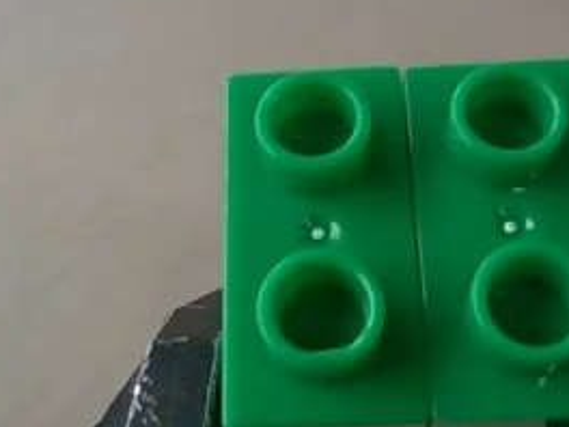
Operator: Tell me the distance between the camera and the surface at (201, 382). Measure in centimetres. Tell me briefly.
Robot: 7.4 cm or so.
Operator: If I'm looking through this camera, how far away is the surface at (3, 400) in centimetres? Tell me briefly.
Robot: 13.8 cm from the camera.
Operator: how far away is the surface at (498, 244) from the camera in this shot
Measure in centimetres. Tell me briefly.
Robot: Close to 7.4 cm.
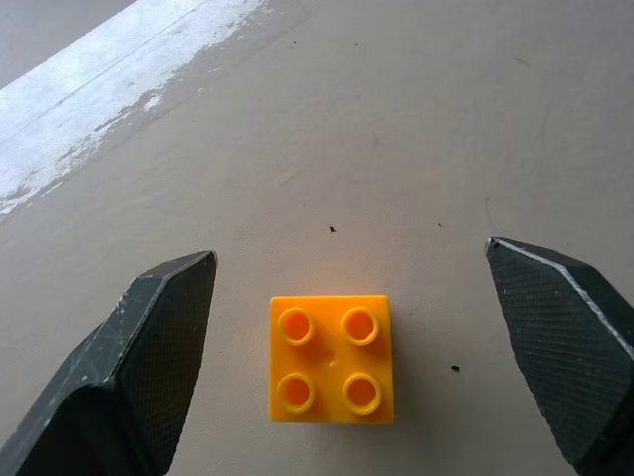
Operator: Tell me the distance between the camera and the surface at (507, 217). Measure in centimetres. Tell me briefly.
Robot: 12.5 cm or so.
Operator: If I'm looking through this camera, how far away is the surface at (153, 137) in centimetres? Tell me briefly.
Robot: 14.8 cm from the camera.
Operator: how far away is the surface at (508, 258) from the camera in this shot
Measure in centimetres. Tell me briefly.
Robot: Close to 9.1 cm.
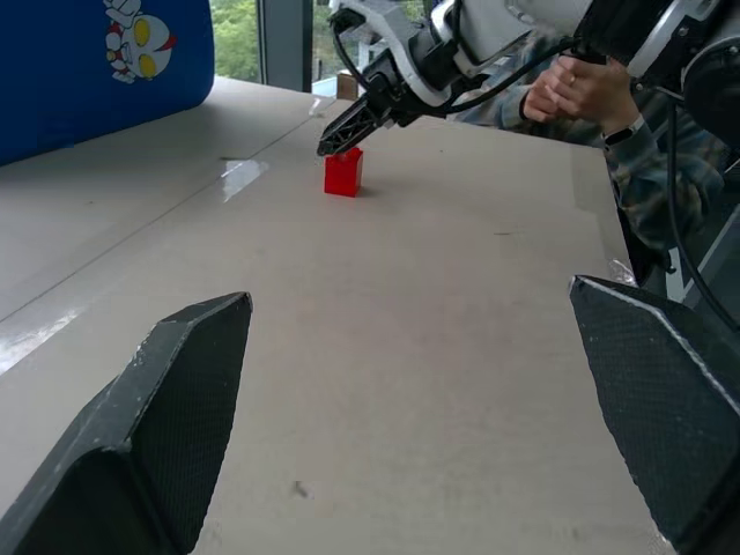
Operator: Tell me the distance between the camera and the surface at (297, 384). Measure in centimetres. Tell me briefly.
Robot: 23.6 cm or so.
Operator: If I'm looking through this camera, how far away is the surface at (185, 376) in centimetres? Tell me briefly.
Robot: 7.0 cm from the camera.
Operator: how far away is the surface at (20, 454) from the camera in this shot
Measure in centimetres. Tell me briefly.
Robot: Close to 19.6 cm.
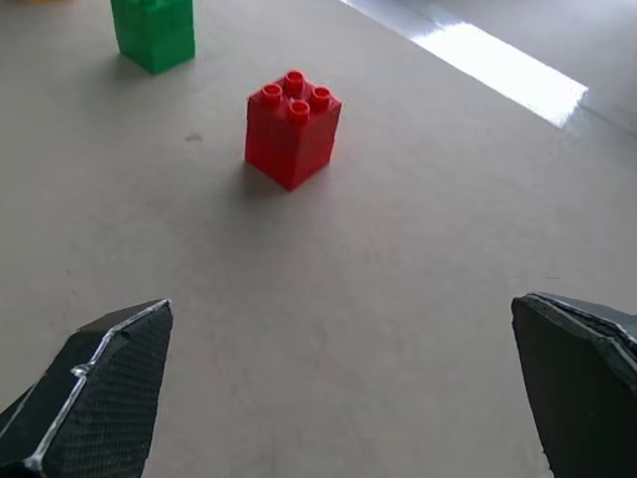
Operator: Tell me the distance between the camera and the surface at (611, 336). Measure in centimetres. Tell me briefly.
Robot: 7.3 cm or so.
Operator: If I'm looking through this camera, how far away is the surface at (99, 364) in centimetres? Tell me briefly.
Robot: 6.8 cm from the camera.
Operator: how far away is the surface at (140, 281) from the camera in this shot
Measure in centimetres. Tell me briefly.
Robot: Close to 18.1 cm.
